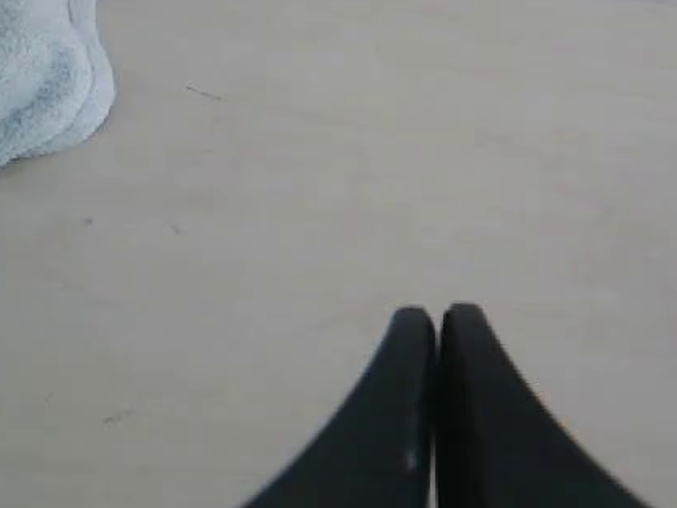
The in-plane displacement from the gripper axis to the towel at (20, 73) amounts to 22.0 cm left and 4.0 cm down.
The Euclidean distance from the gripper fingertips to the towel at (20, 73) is 38.6 cm.
